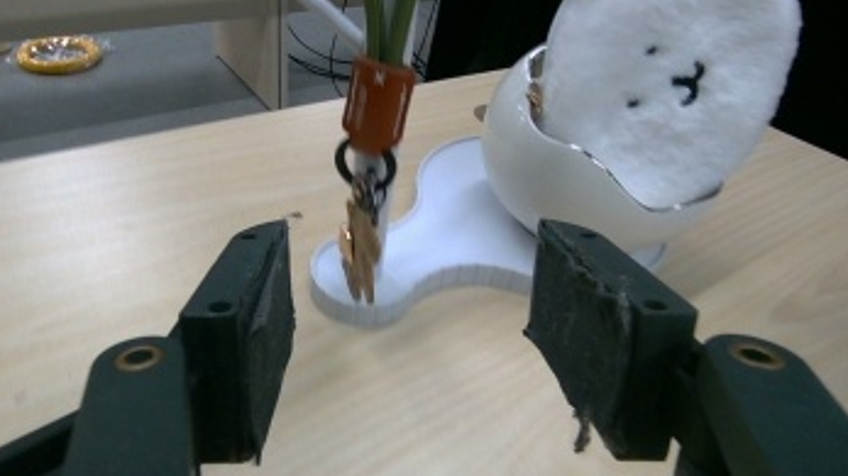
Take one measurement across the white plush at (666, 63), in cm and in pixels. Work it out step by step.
Real span: about 12.3 cm
Opposite edges: (548, 37), (781, 89)
Span in pixels = sqrt((781 - 548)^2 + (89 - 37)^2) = 239 px
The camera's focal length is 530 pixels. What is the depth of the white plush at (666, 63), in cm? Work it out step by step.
Distance = focal length * real span / span in pixels = 530 * 12.3 / 239 = 27.3 cm
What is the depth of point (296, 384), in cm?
24.3
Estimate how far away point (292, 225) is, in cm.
33.3
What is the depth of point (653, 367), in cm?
7.2
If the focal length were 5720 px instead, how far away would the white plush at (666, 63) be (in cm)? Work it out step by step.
Distance = focal length * real span / span in pixels = 5720 * 12.3 / 239 = 294.4 cm
